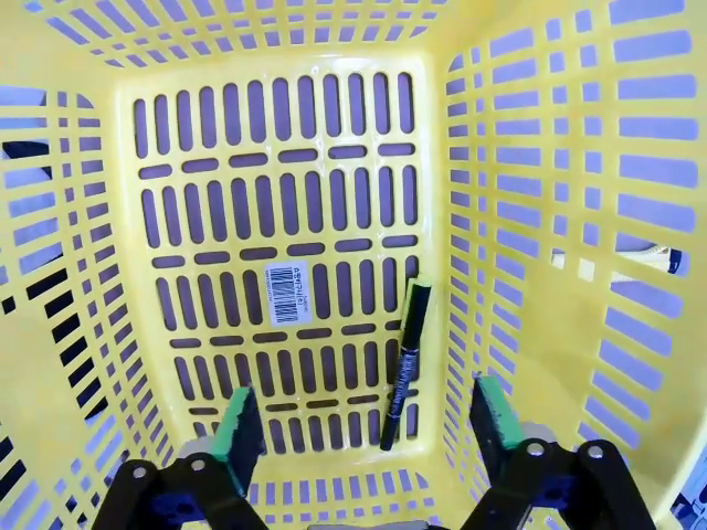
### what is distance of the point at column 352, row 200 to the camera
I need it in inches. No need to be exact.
9 inches

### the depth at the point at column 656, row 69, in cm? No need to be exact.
8 centimeters

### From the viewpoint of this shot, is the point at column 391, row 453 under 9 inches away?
nope

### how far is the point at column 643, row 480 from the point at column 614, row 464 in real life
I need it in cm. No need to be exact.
4 centimeters

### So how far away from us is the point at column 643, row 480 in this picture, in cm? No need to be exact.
10 centimeters

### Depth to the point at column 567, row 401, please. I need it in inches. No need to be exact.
6 inches

